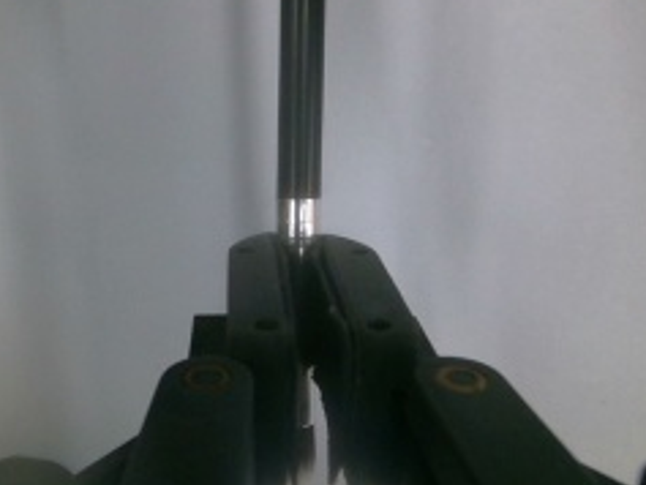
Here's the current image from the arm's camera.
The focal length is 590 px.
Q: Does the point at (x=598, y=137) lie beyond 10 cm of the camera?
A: yes
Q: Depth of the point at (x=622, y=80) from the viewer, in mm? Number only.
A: 164
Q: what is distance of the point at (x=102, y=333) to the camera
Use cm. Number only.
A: 16
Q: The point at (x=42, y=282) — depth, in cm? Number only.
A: 16
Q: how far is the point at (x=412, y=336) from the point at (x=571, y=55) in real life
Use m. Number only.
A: 0.12
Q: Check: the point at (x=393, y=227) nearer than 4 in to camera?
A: no
